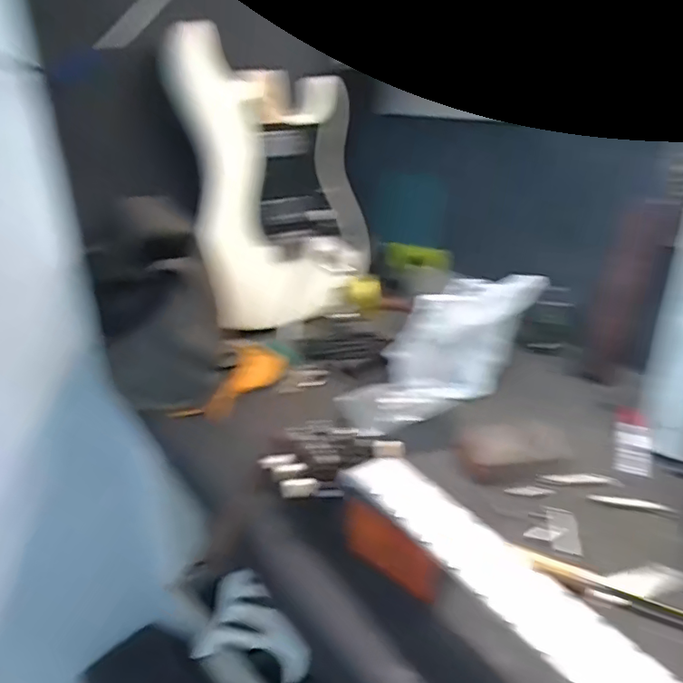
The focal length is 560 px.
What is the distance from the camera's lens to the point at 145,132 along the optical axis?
790 millimetres

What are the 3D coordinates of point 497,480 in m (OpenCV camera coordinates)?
(0.170, 0.152, 0.615)

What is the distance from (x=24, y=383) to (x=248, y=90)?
568 mm

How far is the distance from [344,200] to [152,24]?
394mm

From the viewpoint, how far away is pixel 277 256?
3.005 ft

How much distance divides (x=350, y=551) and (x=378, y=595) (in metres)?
0.050

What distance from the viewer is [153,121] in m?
0.798

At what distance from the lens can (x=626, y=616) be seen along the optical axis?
0.460 metres

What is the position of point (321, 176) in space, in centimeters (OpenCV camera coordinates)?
(-3.5, -28.3, 96.6)

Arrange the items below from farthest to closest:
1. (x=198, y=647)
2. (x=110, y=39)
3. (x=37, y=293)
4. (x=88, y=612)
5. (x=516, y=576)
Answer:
(x=88, y=612) → (x=198, y=647) → (x=37, y=293) → (x=110, y=39) → (x=516, y=576)

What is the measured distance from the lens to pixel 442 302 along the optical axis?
0.697m

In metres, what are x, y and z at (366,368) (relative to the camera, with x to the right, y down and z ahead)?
(0.035, 0.038, 0.802)

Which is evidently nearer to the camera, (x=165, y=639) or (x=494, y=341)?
(x=494, y=341)

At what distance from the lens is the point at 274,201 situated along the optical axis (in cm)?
89.3

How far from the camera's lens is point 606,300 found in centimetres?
79.5

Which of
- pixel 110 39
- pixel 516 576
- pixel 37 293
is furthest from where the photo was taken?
pixel 37 293

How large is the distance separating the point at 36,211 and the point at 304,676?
2.724ft

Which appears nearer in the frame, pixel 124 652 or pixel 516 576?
pixel 516 576

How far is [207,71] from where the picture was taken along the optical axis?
2.543ft

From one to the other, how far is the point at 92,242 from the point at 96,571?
0.684m

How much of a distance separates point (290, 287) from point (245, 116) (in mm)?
274

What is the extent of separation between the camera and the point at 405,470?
513 millimetres
